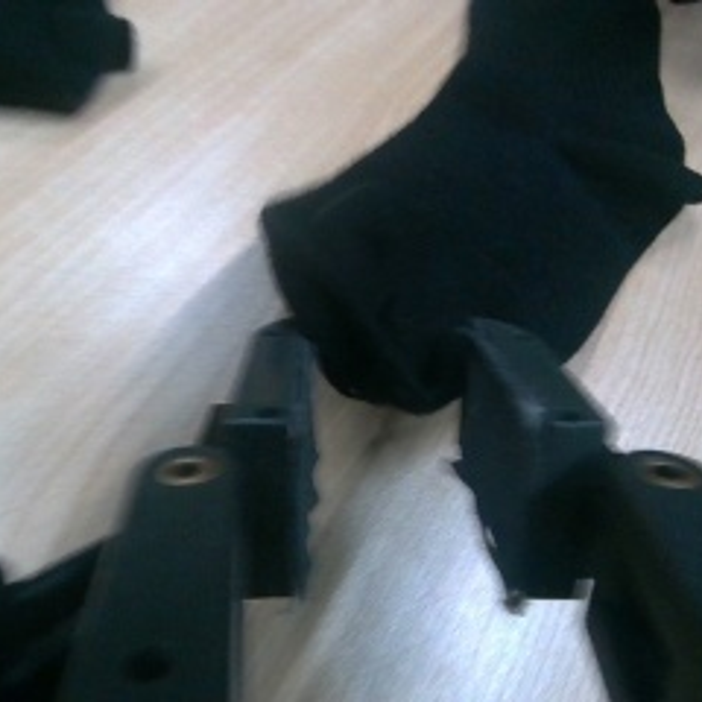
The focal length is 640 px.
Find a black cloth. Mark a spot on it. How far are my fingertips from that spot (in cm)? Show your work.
Where the fingertips would meet: pixel (388, 387), depth ≈ 11.2 cm
Black cloth: pixel (495, 214), depth ≈ 16.7 cm
Forward = object depth - fingertip depth = 16.7 - 11.2 = 5.5 cm
Right of the fingertips ≈ 3.4 cm
Down from the fingertips ≈ -4.2 cm
Distance = √(forward² + right² + down²) = √(5.5² + 3.4² + (-4.2)²) = 7.7 cm
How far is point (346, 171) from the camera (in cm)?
16.6
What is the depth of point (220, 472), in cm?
7.0
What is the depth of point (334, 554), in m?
0.125
